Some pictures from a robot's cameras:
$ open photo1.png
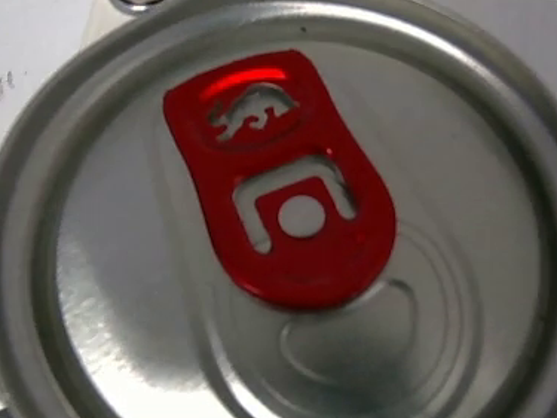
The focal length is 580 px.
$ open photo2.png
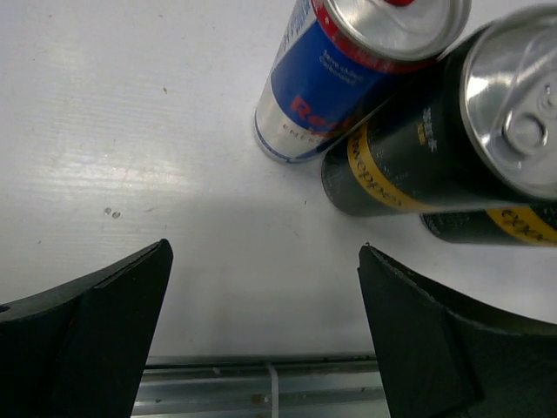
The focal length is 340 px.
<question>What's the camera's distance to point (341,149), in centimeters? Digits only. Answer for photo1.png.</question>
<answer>8.1</answer>
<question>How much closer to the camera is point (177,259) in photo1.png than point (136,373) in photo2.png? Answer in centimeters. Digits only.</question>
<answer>3.5</answer>
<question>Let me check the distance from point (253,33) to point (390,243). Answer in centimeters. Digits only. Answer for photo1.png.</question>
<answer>4.1</answer>
